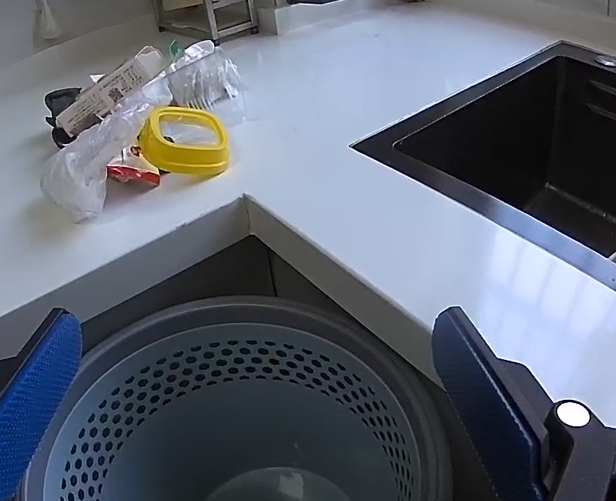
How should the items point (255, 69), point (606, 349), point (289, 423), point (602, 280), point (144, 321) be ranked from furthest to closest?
point (255, 69)
point (289, 423)
point (144, 321)
point (602, 280)
point (606, 349)

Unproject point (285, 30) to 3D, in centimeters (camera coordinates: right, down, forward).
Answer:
(-2.9, -32.5, 63.5)

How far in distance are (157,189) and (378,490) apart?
306mm

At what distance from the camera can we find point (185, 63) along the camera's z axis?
430 millimetres

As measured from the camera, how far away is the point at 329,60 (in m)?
0.521

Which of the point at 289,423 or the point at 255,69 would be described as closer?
the point at 289,423

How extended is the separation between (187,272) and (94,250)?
0.071 m

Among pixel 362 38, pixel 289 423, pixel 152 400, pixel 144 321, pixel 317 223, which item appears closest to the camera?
pixel 317 223

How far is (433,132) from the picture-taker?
15.17 inches

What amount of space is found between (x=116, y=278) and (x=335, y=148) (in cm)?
19.3

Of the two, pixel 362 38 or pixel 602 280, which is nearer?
pixel 602 280

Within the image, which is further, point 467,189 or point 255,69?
point 255,69

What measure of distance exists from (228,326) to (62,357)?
0.239 m

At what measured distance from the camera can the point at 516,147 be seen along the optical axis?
0.508 metres

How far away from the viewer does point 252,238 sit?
0.356m

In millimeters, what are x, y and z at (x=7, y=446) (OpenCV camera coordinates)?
(-57, 40, 71)

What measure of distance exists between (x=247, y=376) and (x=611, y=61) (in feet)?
1.909

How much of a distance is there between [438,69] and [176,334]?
0.388 m

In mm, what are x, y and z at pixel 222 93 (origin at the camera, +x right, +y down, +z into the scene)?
(-87, -160, 450)

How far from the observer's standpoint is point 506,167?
50.9 centimetres

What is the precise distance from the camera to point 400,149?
1.197ft

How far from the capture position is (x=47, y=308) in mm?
263

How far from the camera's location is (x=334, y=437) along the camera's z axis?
15.13 inches
